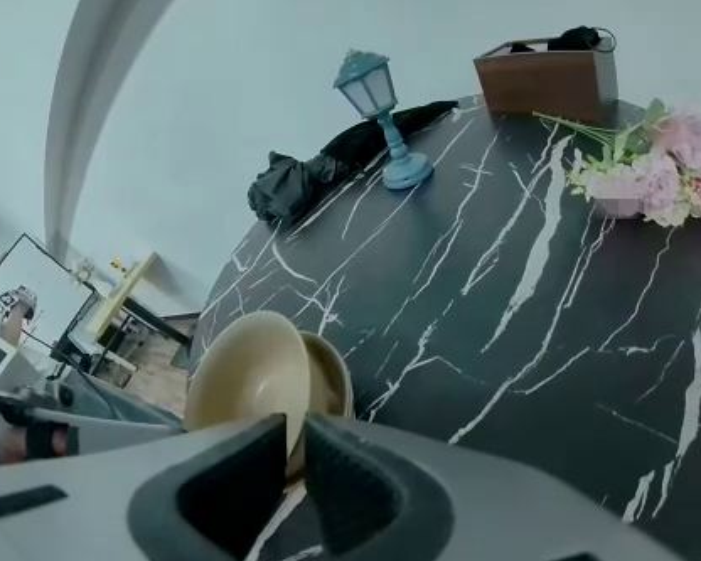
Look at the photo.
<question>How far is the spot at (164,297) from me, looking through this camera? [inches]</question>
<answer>71.5</answer>
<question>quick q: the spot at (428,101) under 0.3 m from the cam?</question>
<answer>no</answer>
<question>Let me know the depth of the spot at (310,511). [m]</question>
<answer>0.143</answer>
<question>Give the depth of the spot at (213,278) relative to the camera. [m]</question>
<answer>1.386</answer>
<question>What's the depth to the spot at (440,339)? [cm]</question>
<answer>19.6</answer>
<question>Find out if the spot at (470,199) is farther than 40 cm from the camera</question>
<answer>no</answer>
